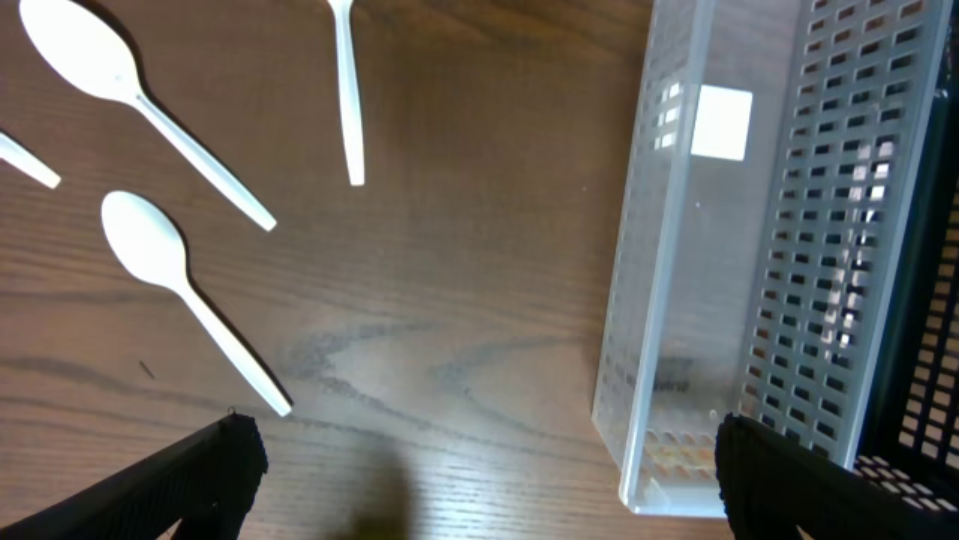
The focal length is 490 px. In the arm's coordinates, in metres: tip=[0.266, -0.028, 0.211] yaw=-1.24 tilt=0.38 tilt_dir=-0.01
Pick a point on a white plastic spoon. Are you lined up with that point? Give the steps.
White plastic spoon: pixel (351, 119)
Spot straight below the gripper: (434, 289)
Gap right in the picture ≈ -0.052 m
Gap up in the picture ≈ 0.105 m
Picture right, in the arm's axes = (cos(yaw), sin(yaw)) = (cos(-1.24), sin(-1.24)) = (0.325, -0.946)
Picture up, in the arm's axes = (-sin(yaw), cos(yaw)) = (0.946, 0.325)
Move = gap right * picture right + gap up * picture up = -0.052 * (0.325, -0.946) + 0.105 * (0.946, 0.325) = (0.082, 0.083) m
Target = tip + move = (0.266, -0.028) + (0.082, 0.083) = (0.348, 0.055) m
Length of the move = sqrt(0.082^2 + 0.083^2) = 0.117 m
Lined up (within 0.02 m)? 0.117 >= 0.02, so no
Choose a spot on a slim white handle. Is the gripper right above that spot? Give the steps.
Slim white handle: pixel (185, 143)
Spot straight below the gripper: (434, 289)
Gap right in the picture ≈ -0.148 m
Gap up in the picture ≈ 0.088 m
Picture right, in the arm's axes = (cos(yaw), sin(yaw)) = (cos(-1.24), sin(-1.24)) = (0.325, -0.946)
Picture up, in the arm's axes = (-sin(yaw), cos(yaw)) = (0.946, 0.325)
Move = gap right * picture right + gap up * picture up = -0.148 * (0.325, -0.946) + 0.088 * (0.946, 0.325) = (0.035, 0.169) m
Target = tip + move = (0.266, -0.028) + (0.035, 0.169) = (0.301, 0.141) m
Length of the move = sqrt(0.035^2 + 0.169^2) = 0.173 m
Lined up (within 0.02 m)? 0.173 >= 0.02, so no
